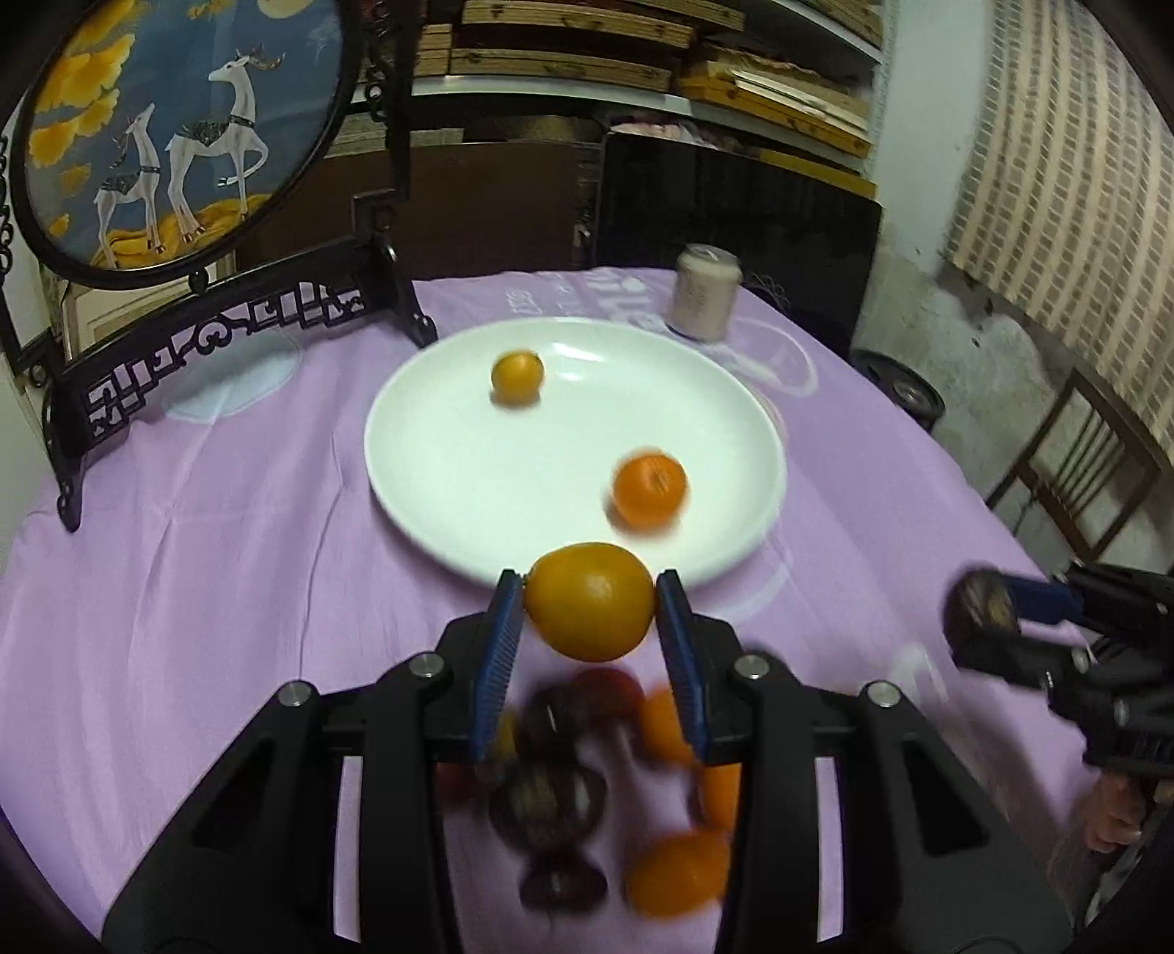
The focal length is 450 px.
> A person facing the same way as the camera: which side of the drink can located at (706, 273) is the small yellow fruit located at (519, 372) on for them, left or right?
left
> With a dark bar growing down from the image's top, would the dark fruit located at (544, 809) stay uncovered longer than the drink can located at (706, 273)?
yes
